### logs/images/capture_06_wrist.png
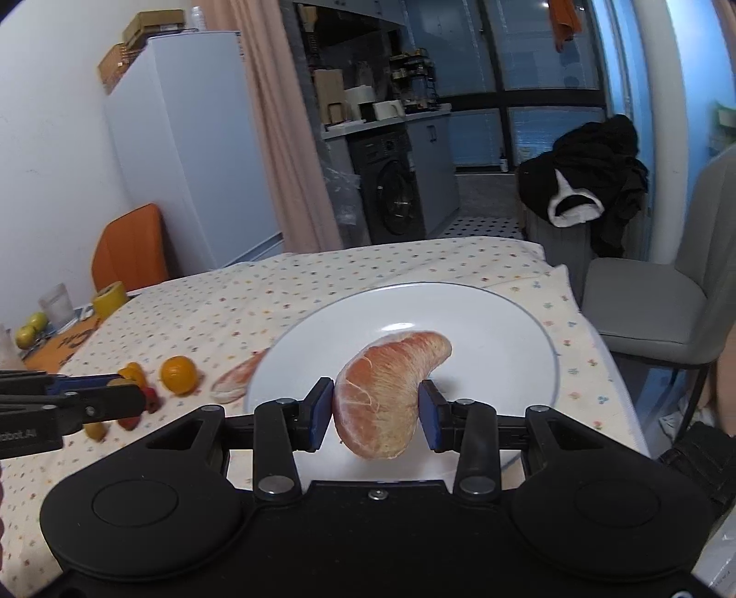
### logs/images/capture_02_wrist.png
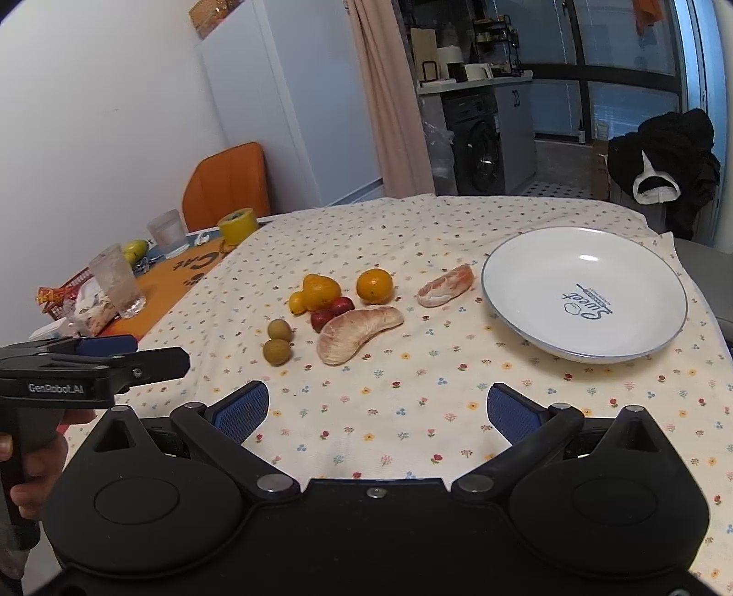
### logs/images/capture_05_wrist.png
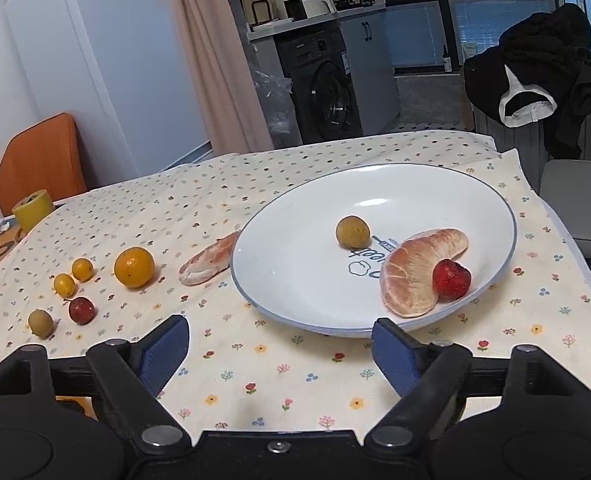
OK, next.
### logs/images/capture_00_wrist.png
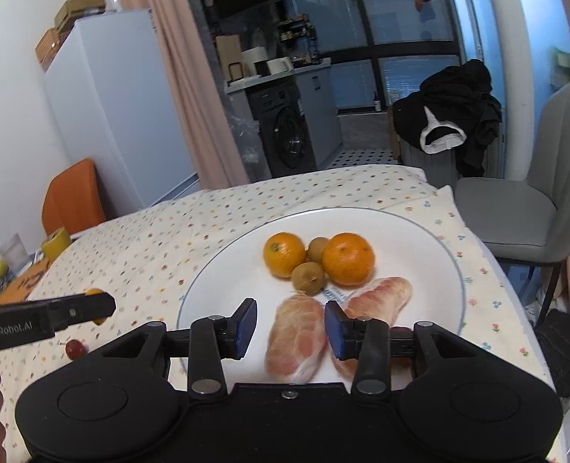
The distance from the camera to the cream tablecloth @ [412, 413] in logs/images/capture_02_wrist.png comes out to 25.4 cm.
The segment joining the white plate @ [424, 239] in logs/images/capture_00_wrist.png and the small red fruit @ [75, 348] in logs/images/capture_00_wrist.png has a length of 35.7 cm.
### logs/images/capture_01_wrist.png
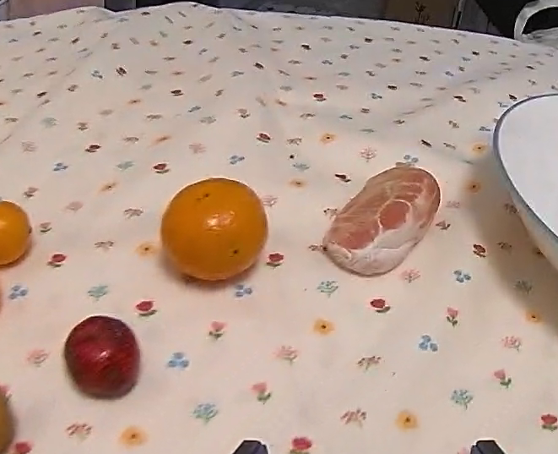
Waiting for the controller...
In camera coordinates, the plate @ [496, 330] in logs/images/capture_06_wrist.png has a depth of 24.8 cm.
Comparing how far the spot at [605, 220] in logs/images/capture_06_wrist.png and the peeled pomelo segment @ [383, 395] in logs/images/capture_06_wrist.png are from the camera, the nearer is the peeled pomelo segment @ [383, 395] in logs/images/capture_06_wrist.png.
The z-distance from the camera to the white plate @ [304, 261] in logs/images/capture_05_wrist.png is 31.7 cm.
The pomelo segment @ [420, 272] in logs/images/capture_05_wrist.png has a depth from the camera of 24.8 cm.
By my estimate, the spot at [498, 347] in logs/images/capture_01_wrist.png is 22.6 cm from the camera.
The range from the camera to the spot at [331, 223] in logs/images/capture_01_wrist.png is 28.0 cm.
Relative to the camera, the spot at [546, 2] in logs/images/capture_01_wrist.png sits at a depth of 106.8 cm.
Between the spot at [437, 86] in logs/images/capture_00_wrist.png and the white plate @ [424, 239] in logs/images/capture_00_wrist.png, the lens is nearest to the white plate @ [424, 239] in logs/images/capture_00_wrist.png.
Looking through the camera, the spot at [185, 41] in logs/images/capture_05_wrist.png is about 116.3 cm away.
